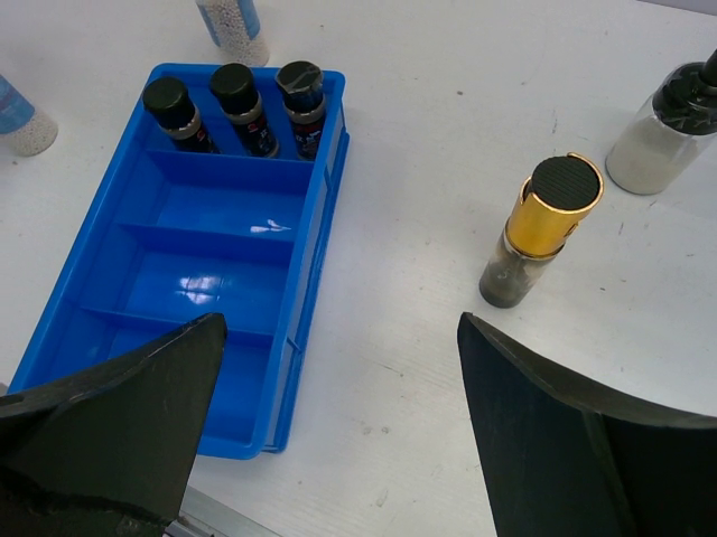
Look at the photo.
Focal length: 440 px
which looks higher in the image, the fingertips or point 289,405 the fingertips
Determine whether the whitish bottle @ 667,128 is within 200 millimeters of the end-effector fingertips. nope
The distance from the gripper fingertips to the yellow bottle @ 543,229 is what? about 174 millimeters
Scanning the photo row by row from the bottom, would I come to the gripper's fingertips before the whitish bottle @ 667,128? yep
